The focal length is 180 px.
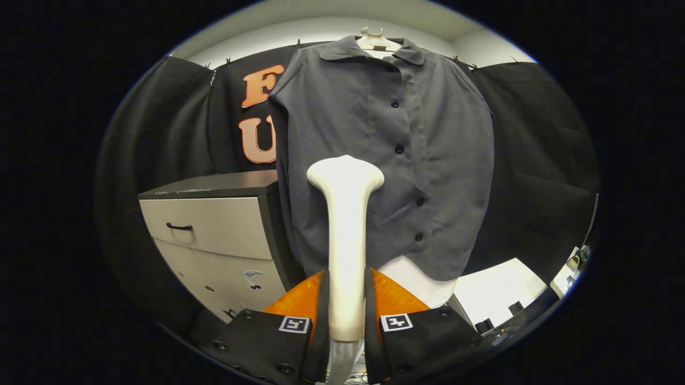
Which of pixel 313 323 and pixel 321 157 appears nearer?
pixel 313 323

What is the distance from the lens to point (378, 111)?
0.890ft

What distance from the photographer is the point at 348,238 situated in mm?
155

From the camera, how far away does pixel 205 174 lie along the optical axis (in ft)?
2.83

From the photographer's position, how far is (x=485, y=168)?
264mm

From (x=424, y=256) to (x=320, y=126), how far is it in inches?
13.95

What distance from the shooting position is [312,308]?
8.1 centimetres

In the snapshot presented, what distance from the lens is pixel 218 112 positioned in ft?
2.67

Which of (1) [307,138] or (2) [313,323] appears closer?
(2) [313,323]

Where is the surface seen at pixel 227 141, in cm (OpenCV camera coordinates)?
(-80.6, -44.6, 92.0)

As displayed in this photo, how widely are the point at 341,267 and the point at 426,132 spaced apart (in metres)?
0.30

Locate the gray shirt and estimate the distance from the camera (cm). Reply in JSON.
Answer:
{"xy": [374, 133], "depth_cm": 28.5}

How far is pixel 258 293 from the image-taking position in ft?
1.20

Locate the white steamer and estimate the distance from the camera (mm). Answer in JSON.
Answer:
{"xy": [346, 214], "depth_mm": 171}

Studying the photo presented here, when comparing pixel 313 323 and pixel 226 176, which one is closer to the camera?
pixel 313 323

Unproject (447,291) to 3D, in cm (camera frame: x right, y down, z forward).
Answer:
(25.6, 26.8, 33.0)

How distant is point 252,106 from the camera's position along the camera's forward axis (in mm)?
839

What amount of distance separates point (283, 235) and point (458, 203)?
14.57 inches

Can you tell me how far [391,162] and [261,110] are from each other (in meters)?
0.99
